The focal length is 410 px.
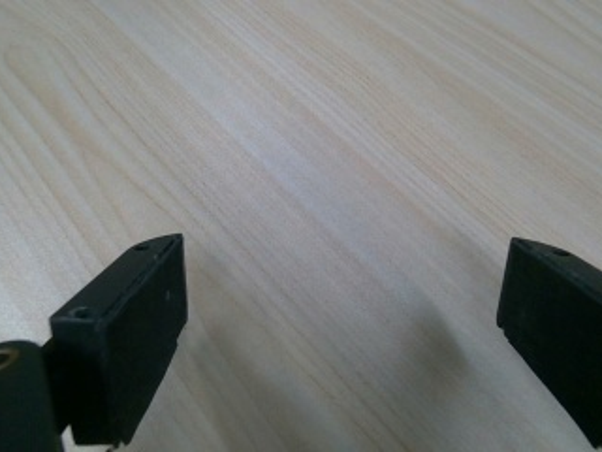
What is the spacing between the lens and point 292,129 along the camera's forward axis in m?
0.141

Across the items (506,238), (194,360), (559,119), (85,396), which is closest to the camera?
(85,396)

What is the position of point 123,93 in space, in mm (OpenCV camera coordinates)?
(-62, -46, 142)

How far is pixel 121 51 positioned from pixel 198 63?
0.029m

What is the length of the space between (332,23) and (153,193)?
9.8 centimetres

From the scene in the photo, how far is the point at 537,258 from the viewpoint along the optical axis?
7.4 centimetres

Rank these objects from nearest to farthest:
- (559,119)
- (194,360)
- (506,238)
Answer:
(194,360), (506,238), (559,119)

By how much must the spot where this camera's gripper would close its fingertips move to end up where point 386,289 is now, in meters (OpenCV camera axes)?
(0.016, 0.012, 0.007)

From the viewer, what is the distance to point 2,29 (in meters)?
0.151

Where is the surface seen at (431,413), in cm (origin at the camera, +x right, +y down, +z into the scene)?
(3.4, 4.9, 10.6)

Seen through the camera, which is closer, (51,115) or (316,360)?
(316,360)

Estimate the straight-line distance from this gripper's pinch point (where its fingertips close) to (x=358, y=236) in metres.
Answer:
0.016

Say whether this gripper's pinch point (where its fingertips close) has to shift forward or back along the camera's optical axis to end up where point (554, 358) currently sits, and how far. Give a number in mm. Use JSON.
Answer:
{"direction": "back", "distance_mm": 42}

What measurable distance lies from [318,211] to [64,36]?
0.116 m

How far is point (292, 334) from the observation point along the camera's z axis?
0.370 ft

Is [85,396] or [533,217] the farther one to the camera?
[533,217]

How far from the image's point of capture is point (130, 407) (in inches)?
2.65

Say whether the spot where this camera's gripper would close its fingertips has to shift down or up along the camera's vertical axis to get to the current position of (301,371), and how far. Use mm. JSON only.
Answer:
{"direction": "down", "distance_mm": 32}

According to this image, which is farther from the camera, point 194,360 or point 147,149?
point 147,149

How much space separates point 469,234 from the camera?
12.8cm

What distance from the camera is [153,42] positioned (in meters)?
0.153

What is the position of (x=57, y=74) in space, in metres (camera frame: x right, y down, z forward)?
(-0.086, -0.054, 0.144)

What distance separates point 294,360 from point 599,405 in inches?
2.69

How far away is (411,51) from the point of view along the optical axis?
0.160 metres

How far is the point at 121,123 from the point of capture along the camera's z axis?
0.137 metres

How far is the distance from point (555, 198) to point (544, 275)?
0.260ft

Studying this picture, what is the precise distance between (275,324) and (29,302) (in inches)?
2.68
